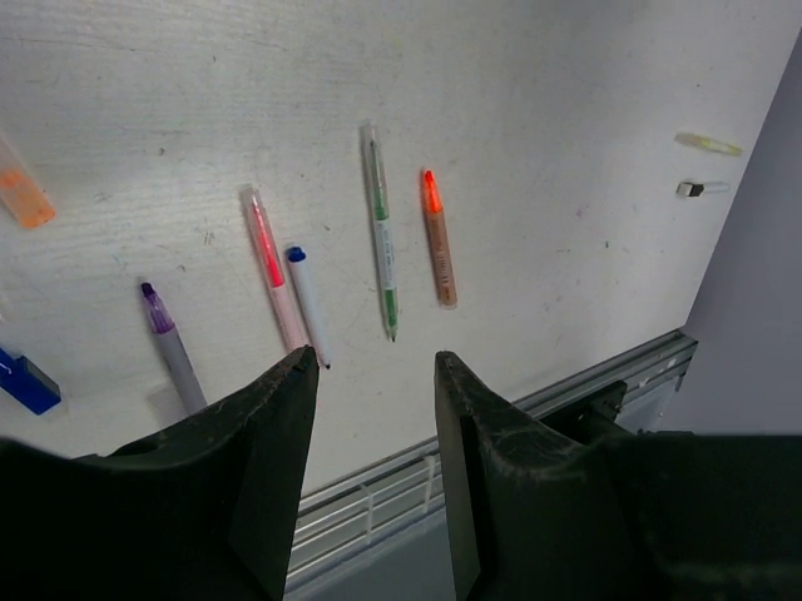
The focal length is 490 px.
* **side offset from the fingertips to the orange pen at (432, 205):** Right: 30 mm
* **end effector tip to the green pen at (371, 153) distance:** 157 mm
* **lens-to-orange pen at (432, 205) distance:** 305 mm
